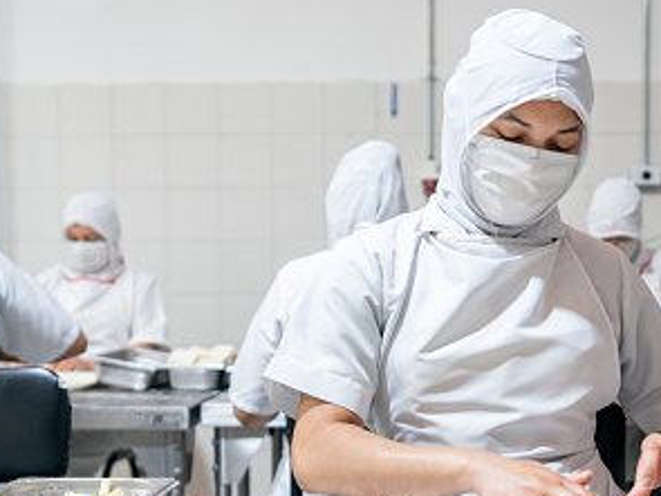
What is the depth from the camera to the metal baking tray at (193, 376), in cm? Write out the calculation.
Opposite edges: (168, 378), (226, 378)
Real size parallel to the image plane ≈ 19.8 cm
Size in pixels = 226 − 168 = 58 px
Focal length ≈ 1020 px
Depth = focal length × real size ÷ size in pixels = 1020 × 19.8 ÷ 58 = 348.2 cm
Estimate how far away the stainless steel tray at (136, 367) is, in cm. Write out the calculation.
Opposite edges: (97, 369), (168, 369)
Real size parallel to the image plane ≈ 24.2 cm
Size in pixels = 168 − 97 = 71 px
Depth = focal length × real size ÷ size in pixels = 1020 × 24.2 ÷ 71 = 347.7 cm
